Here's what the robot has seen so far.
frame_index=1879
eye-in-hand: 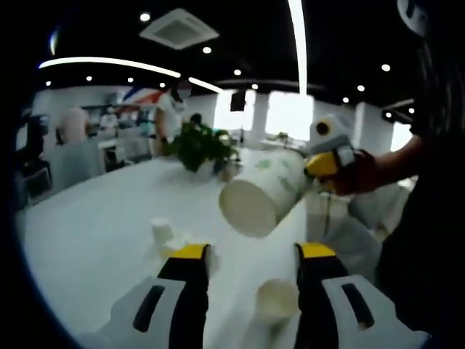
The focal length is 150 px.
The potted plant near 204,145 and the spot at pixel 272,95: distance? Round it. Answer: 515 cm.
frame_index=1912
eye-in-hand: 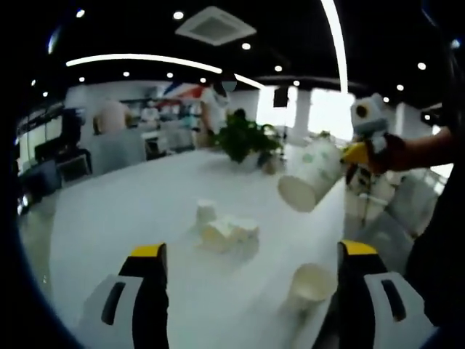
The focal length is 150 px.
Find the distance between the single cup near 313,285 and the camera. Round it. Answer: 17 cm.
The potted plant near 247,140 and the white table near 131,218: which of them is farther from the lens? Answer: The potted plant.
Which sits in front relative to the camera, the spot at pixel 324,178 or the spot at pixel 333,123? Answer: The spot at pixel 324,178.
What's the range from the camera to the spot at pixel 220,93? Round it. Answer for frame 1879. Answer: 526 cm.
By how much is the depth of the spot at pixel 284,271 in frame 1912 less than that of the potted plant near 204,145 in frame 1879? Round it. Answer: 44 cm.
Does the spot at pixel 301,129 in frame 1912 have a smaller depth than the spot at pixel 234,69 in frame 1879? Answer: Nope.
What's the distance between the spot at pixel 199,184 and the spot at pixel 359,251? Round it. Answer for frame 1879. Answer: 74 cm.
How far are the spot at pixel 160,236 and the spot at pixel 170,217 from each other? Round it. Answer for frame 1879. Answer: 17 cm.
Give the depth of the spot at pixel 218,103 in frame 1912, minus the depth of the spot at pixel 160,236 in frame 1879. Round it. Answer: 112 cm.
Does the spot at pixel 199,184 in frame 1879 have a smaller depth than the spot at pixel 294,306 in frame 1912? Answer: Nope.
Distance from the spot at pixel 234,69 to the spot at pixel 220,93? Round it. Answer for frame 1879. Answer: 163 cm.
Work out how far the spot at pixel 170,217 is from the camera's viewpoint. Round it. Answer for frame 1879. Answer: 47 cm.
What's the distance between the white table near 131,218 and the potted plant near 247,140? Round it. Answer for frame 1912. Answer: 64 cm.
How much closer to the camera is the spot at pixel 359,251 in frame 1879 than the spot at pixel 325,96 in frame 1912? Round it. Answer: 405 cm.
